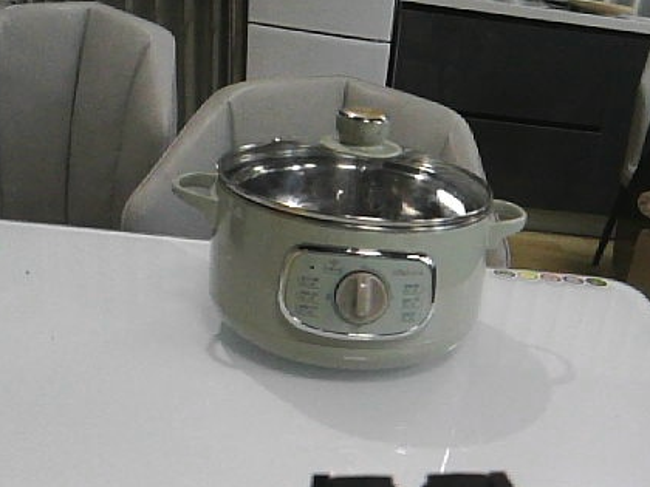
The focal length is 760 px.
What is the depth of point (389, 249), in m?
0.572
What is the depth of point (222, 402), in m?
0.579
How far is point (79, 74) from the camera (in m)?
1.381
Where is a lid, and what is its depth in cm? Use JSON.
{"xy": [404, 192], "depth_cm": 61.5}
